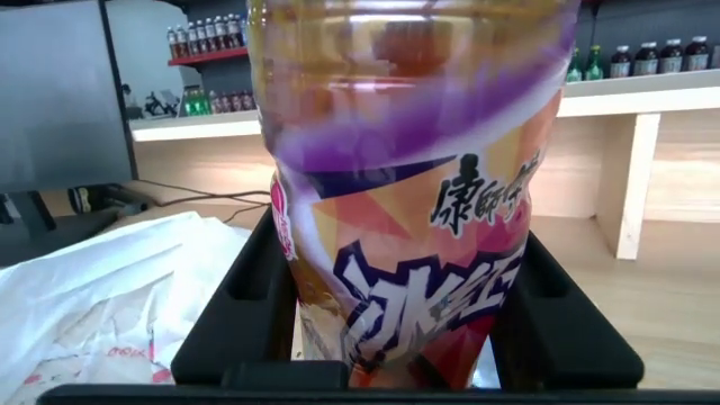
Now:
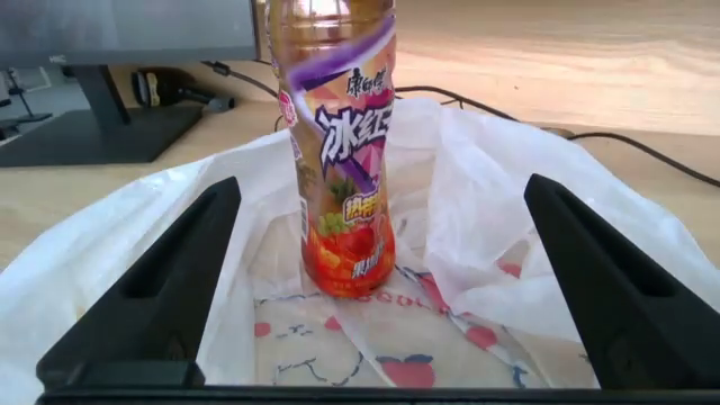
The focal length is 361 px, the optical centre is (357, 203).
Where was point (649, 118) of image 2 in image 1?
out of view
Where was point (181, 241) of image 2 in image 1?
on the gripper
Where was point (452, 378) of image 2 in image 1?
out of view
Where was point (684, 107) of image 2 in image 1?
out of view
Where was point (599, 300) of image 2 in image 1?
on the gripper
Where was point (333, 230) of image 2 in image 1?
out of view
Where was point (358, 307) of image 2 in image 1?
out of view
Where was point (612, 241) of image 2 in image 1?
on the gripper
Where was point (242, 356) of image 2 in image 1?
out of view
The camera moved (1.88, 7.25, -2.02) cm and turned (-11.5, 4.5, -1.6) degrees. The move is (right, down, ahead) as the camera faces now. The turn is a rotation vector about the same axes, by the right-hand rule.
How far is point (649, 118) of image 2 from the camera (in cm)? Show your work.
Match in image 1: out of view, so can't triangulate
Depth ≈ 44.0 cm
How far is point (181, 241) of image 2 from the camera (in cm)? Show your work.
Match in image 1: it moves with the camera, so can't triangulate
Depth ≈ 9.1 cm
